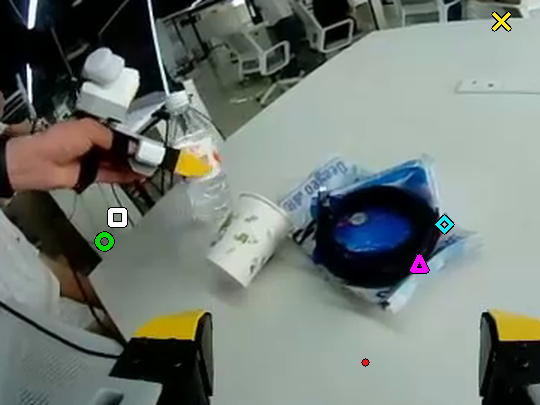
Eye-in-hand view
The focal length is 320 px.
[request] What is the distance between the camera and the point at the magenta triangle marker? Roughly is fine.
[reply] Estimated at 22 cm.
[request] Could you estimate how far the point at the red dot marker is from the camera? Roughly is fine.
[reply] About 20 cm from the camera.
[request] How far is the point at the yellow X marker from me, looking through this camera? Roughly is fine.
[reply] Looks like 63 cm.
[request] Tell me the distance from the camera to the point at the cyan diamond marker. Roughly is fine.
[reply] It's about 24 cm away.
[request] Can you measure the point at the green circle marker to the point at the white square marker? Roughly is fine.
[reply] roughly 17 cm
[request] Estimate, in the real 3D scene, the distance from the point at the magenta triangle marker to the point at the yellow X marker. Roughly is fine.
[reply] Best guess: 91 cm.
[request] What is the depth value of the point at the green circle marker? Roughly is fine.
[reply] The depth is 174 cm.
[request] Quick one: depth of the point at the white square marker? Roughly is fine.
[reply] Somewhere near 176 cm.
